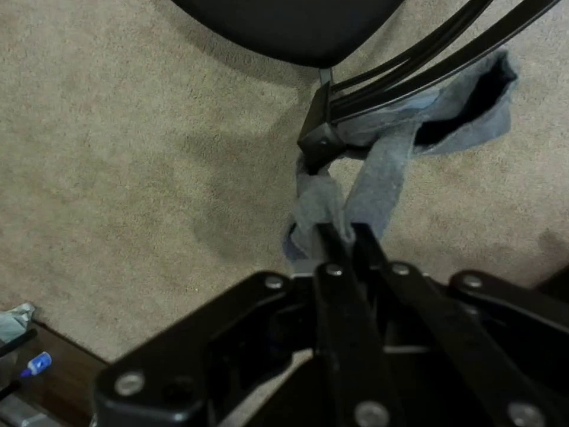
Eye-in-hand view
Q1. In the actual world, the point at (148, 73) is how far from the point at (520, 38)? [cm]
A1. ~95.9 cm.

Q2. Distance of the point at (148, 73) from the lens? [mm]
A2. ~1240 mm.

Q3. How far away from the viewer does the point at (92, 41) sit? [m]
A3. ~1.257 m.

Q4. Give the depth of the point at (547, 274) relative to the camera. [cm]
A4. ~111.4 cm.

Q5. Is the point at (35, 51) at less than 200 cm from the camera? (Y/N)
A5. Y.

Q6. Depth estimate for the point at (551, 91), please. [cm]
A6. ~103.5 cm.

